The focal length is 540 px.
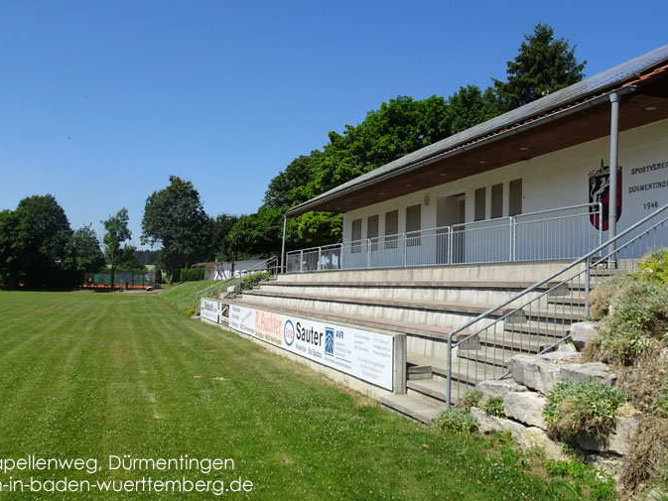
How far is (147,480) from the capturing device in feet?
16.9

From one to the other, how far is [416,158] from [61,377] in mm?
13049

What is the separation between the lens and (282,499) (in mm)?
4773

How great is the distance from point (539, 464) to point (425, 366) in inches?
124

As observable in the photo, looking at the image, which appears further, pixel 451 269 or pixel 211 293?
pixel 211 293

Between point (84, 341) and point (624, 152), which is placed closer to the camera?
point (624, 152)

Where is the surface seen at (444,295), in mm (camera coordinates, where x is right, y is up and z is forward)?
(2432, -986, 12025)

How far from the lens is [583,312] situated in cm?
781

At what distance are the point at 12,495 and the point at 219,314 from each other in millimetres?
18942

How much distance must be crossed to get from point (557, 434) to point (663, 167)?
7683 mm

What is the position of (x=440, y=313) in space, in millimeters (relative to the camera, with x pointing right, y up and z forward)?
(2125, -1271, 10897)

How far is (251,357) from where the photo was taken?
13706 mm

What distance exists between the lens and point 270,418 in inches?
292

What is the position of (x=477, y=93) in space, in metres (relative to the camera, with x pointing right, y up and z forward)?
(12.10, 13.19, 45.81)

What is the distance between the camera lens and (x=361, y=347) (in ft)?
30.4

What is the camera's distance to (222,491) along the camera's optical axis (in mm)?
4924

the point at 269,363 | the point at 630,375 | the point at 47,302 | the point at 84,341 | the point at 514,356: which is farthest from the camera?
the point at 47,302

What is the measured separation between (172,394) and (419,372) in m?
4.06

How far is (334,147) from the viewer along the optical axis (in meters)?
38.8

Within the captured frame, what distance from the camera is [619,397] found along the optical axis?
4956 millimetres

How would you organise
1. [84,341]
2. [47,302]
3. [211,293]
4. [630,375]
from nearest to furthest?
[630,375] < [84,341] < [211,293] < [47,302]

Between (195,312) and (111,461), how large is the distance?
81.2 ft

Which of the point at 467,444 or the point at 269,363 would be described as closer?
the point at 467,444
